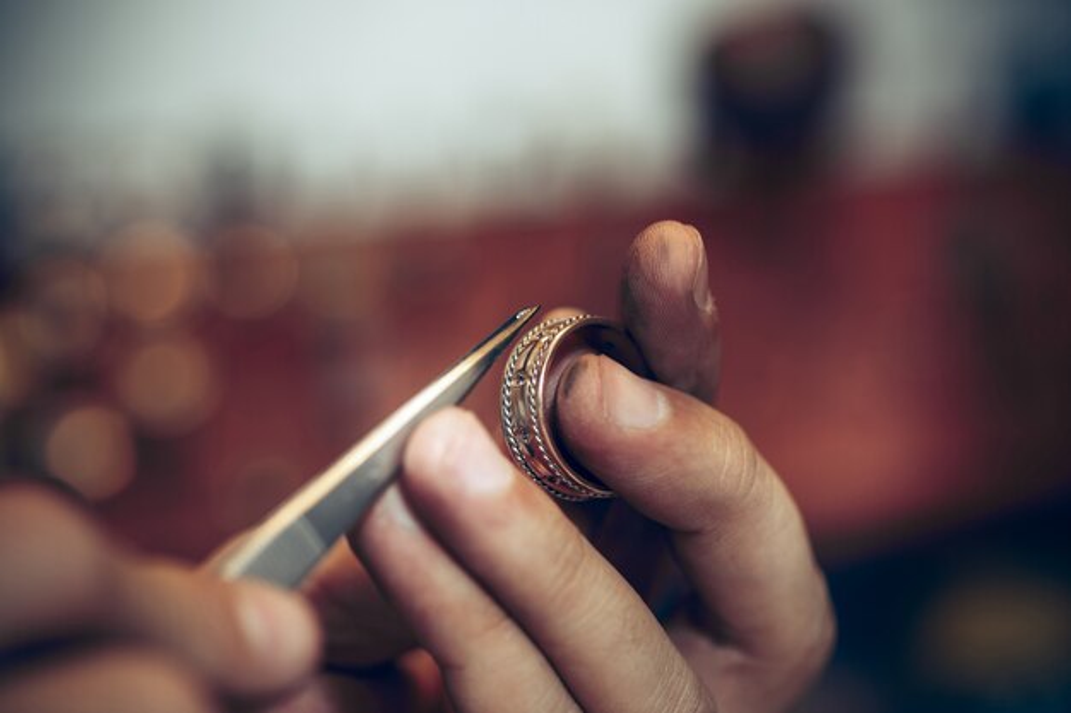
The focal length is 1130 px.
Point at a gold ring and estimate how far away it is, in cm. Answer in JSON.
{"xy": [541, 394], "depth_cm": 13.8}
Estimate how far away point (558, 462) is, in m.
0.14
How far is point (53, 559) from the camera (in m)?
0.10
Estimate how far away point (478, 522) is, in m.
0.13
